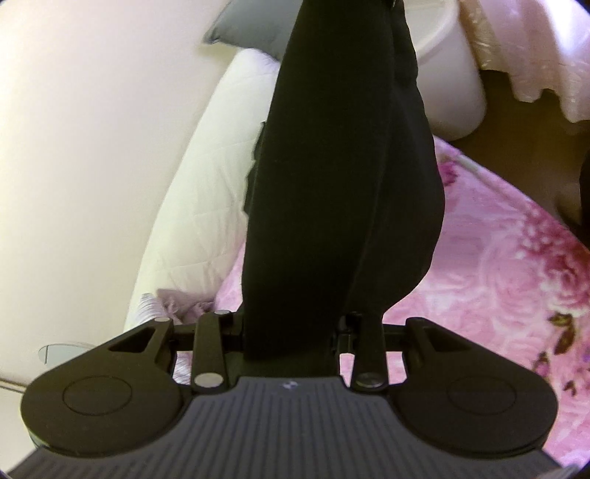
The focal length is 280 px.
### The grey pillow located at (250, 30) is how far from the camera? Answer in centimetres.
57.4 cm

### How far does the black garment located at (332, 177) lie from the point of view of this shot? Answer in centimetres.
8.6 cm

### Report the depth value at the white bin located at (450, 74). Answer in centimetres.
54.6 cm

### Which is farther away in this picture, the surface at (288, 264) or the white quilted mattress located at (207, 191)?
The white quilted mattress located at (207, 191)

